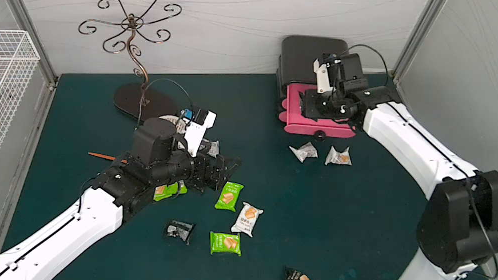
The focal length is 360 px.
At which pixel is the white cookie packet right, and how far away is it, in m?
(343, 157), 1.007 m
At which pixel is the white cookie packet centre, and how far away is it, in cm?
(245, 221), 89.9 cm
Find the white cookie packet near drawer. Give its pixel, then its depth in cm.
(308, 149), 102.0 cm
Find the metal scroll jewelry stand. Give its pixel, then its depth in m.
(143, 99), 1.145 m
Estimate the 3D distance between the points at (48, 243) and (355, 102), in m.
0.53
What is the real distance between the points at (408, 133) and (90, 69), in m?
1.01
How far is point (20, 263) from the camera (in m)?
0.44
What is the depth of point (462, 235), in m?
0.47
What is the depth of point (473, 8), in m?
0.93
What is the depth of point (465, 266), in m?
0.52
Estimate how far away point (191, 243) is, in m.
0.87
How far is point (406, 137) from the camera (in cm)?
56.3
